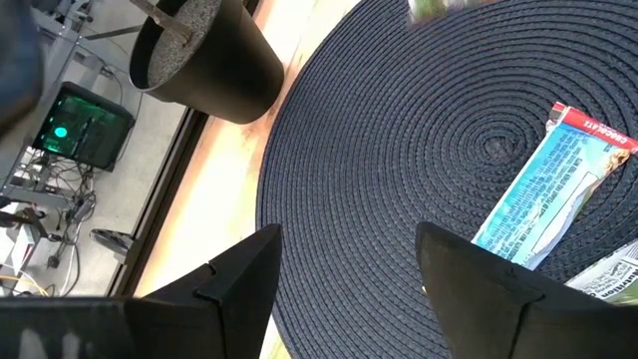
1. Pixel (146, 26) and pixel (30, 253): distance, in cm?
298.5 cm
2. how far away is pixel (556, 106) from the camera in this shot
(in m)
0.167 m
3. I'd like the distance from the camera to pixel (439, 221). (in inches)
7.7 in
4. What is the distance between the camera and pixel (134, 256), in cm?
33.9 cm
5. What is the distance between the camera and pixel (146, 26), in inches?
11.9 in
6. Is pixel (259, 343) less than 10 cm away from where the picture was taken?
yes
